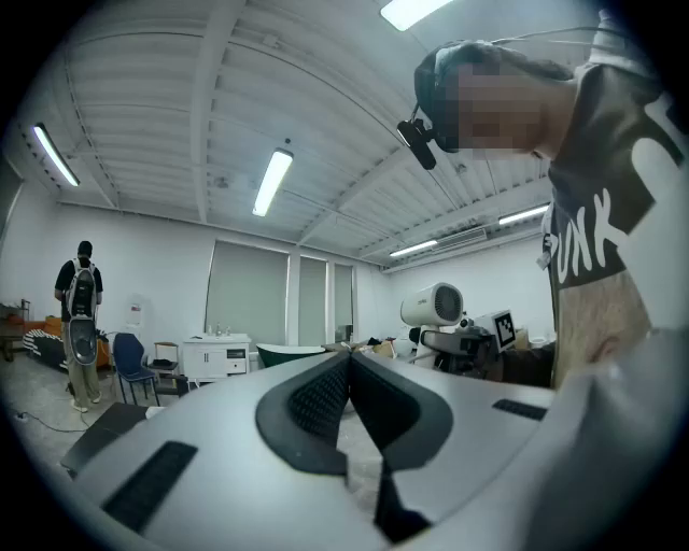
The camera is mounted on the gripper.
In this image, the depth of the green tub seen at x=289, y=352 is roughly 238 centimetres.
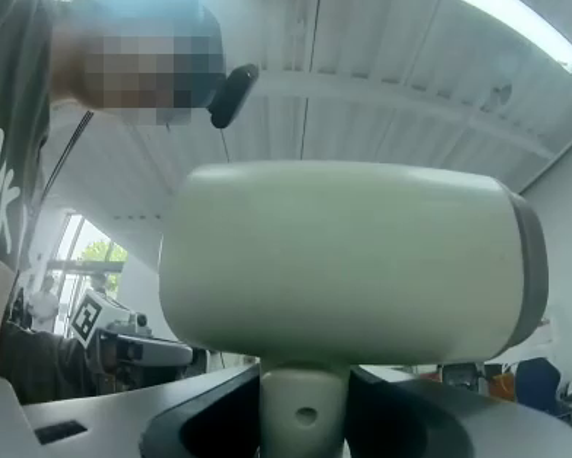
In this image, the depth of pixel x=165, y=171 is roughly 242 centimetres.
